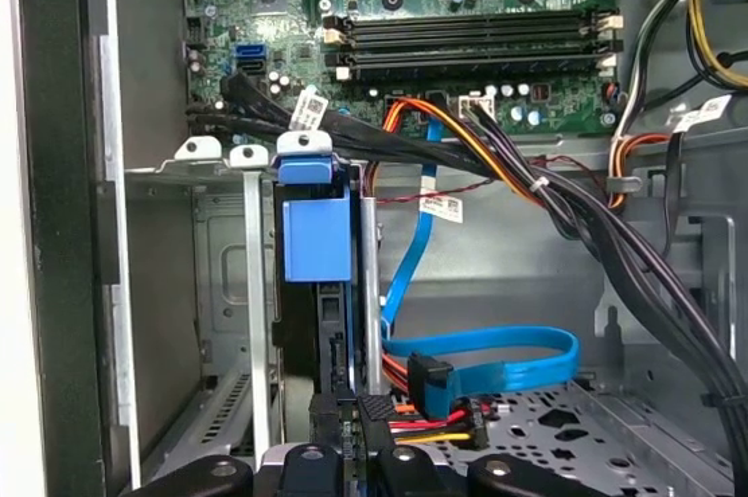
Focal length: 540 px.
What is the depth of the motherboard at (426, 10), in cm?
30.6
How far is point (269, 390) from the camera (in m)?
0.178
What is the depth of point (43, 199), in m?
0.158
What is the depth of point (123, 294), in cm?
16.6
